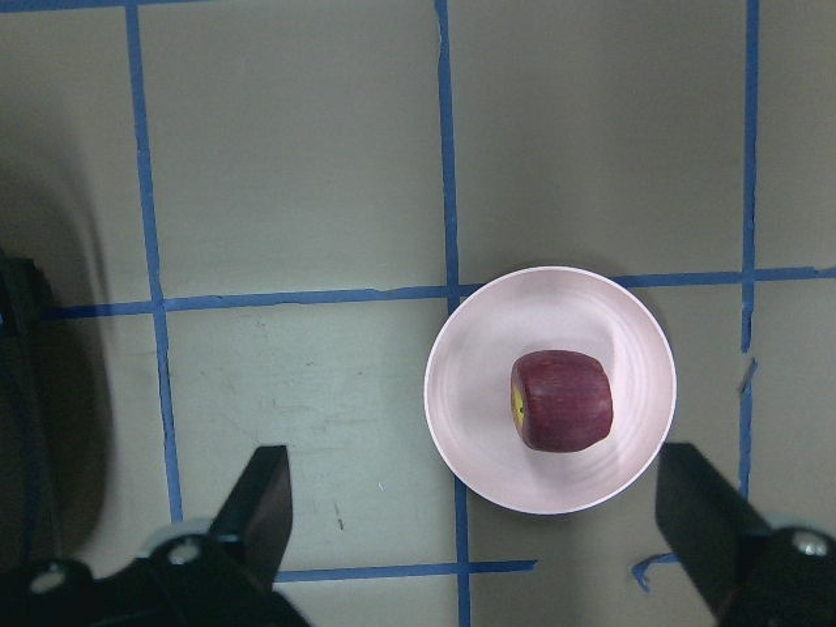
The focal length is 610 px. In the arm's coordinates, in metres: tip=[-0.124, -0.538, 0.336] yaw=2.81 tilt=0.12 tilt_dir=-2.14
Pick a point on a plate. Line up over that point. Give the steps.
Plate: at (553, 307)
Spot straight below the gripper: (442, 325)
Gap right in the image ≈ 0.089 m
Gap up in the image ≈ 0.011 m
Image right, in the arm's axes = (cos(yaw), sin(yaw)) = (cos(2.81), sin(2.81)) = (-0.946, 0.326)
Image up, in the arm's axes = (-sin(yaw), cos(yaw)) = (-0.326, -0.946)
Move = gap right × image right + gap up × image up = 0.089 × (-0.946, 0.326) + 0.011 × (-0.326, -0.946) = (-0.088, 0.019) m
Target = tip + move = (-0.124, -0.538) + (-0.088, 0.019) = (-0.212, -0.519) m
Length of the move = √((-0.088)² + 0.019²) = 0.090 m
Already lined up (within 0.02 m)? 0.090 ≥ 0.02, so no
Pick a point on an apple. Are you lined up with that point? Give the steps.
Apple: at (562, 397)
Spot straight below the gripper: (442, 325)
Gap right in the image ≈ 0.080 m
Gap up in the image ≈ -0.046 m
Image right, in the arm's axes = (cos(yaw), sin(yaw)) = (cos(2.81), sin(2.81)) = (-0.946, 0.326)
Image up, in the arm's axes = (-sin(yaw), cos(yaw)) = (-0.326, -0.946)
Move = gap right × image right + gap up × image up = 0.080 × (-0.946, 0.326) + (-0.046) × (-0.326, -0.946) = (-0.061, 0.070) m
Target = tip + move = (-0.124, -0.538) + (-0.061, 0.070) = (-0.185, -0.468) m
Length of the move = √((-0.061)² + 0.070²) = 0.093 m
Lined up (within 0.02 m)? 0.093 ≥ 0.02, so no
